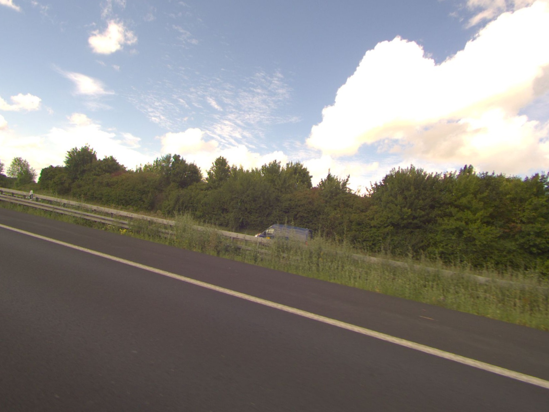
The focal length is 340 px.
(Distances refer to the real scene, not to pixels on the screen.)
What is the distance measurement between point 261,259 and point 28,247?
6.87 metres

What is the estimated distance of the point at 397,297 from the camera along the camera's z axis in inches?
318

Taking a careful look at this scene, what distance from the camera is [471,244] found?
3711 centimetres

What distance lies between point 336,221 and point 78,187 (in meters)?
44.2

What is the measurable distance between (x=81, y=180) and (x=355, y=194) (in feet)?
156

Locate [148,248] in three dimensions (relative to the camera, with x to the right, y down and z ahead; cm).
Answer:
(-398, 129, 1054)

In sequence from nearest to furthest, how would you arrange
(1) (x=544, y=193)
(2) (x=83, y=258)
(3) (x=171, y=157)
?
(2) (x=83, y=258) < (1) (x=544, y=193) < (3) (x=171, y=157)

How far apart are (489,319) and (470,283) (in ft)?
8.37

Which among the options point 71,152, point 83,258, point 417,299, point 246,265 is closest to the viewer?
point 83,258

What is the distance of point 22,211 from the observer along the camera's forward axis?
60.2 feet

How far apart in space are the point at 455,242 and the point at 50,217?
121 feet

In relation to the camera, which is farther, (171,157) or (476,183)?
(171,157)

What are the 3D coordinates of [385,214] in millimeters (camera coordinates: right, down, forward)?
(12848, 953, 39876)

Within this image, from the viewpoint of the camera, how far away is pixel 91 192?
55611mm

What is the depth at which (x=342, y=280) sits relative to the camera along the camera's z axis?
32.6 ft

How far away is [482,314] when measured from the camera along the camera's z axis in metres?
8.37

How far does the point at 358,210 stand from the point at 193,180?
26288 mm

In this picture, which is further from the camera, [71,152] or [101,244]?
[71,152]

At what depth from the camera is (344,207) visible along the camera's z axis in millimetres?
44522

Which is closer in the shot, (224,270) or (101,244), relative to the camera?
(224,270)

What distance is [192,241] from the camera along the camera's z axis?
13.5m

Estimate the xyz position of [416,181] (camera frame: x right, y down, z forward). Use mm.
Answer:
(16949, -2818, 41427)

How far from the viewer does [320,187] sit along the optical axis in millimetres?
47831
